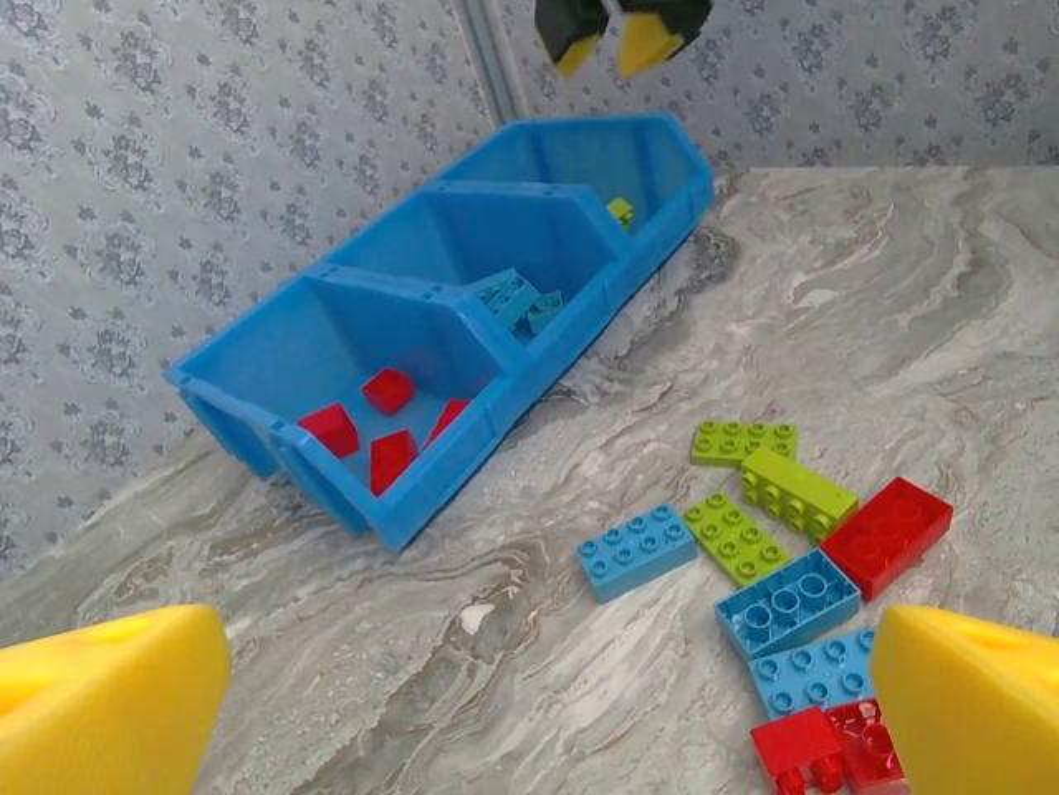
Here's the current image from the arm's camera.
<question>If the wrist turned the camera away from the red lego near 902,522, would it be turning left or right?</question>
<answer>left</answer>
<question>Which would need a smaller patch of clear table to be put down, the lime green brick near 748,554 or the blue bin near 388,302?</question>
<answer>the lime green brick</answer>
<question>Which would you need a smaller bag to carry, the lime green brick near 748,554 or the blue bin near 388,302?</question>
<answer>the lime green brick</answer>
